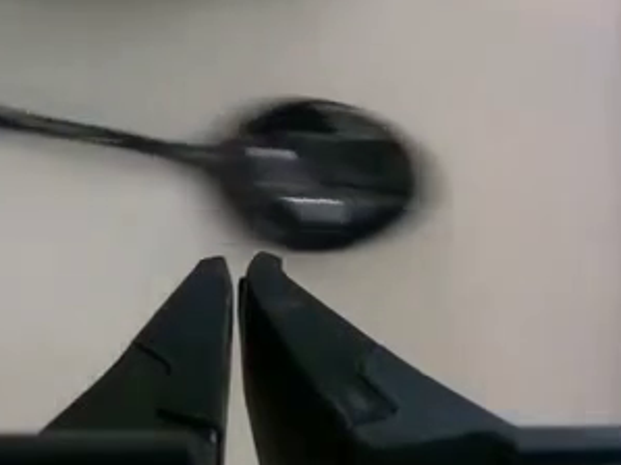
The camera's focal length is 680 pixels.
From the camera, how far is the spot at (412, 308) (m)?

0.177

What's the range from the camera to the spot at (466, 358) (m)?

0.178

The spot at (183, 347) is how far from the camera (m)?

0.073

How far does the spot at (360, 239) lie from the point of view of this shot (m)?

0.171

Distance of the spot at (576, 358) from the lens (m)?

0.183

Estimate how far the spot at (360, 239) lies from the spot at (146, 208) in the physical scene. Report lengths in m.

0.054

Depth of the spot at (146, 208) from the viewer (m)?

0.168

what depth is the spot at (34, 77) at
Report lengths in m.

0.168

